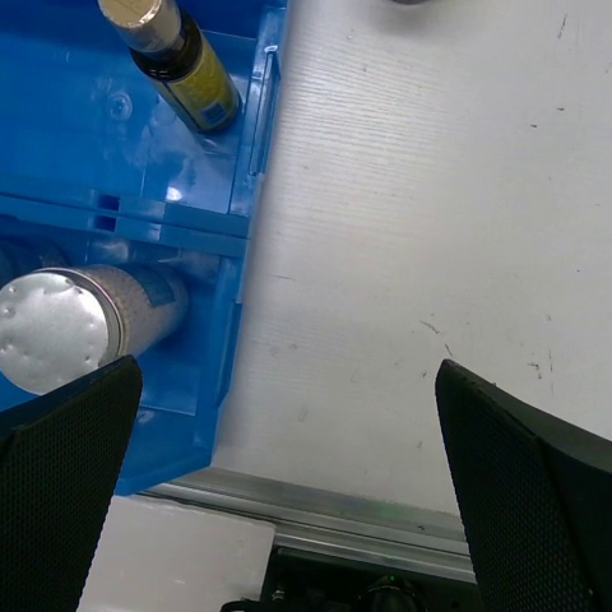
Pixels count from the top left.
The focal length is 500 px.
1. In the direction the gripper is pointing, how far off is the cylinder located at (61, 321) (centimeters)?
Around 5.4 cm.
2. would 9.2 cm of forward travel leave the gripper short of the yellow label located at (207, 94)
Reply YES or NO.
YES.
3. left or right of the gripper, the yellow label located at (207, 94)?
Left.
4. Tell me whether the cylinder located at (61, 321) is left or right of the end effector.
Left.
